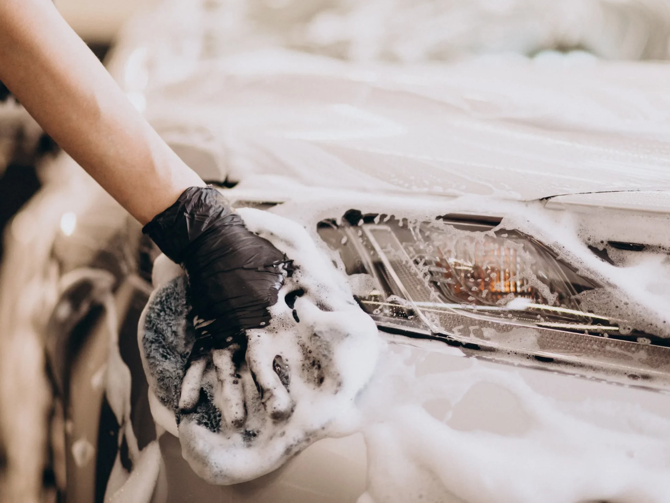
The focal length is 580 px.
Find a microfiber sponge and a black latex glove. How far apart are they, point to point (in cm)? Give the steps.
Microfiber sponge: pixel (280, 356), depth ≈ 61.2 cm
Black latex glove: pixel (218, 266), depth ≈ 67.0 cm
Gap in the image plane ≈ 11.8 cm
Depth gap = 67.0 - 61.2 = 5.8 cm
Straight-line distance = √(gap in the image plane² + depth gap²) = √(11.8² + 5.8²) = 13.1 cm
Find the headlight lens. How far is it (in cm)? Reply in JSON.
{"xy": [500, 295], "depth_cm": 57.9}
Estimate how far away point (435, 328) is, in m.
0.581
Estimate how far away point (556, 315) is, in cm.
56.2
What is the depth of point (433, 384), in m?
0.560
